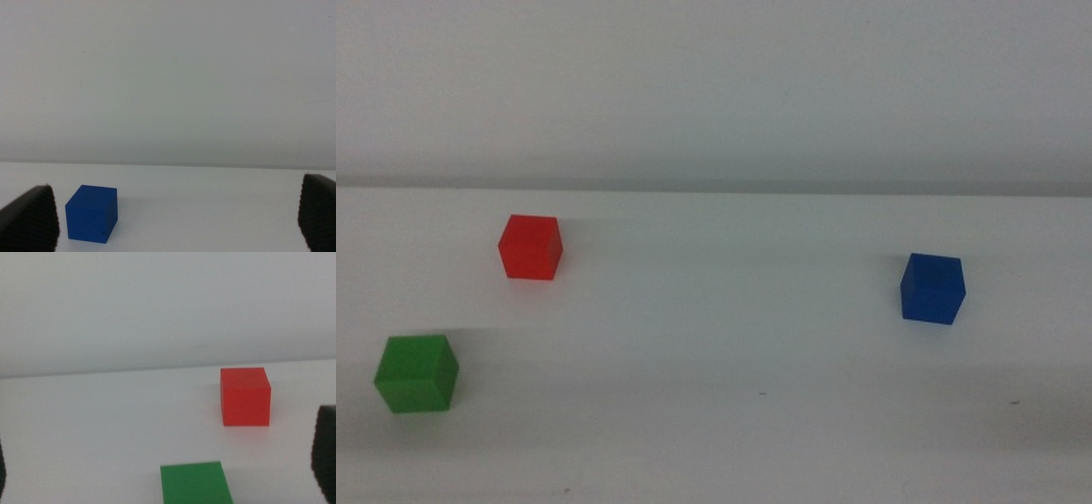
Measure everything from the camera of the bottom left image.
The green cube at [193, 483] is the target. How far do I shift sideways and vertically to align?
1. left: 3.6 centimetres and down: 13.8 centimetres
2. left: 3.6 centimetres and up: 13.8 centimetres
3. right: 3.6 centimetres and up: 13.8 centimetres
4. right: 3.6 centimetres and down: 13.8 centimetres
4.
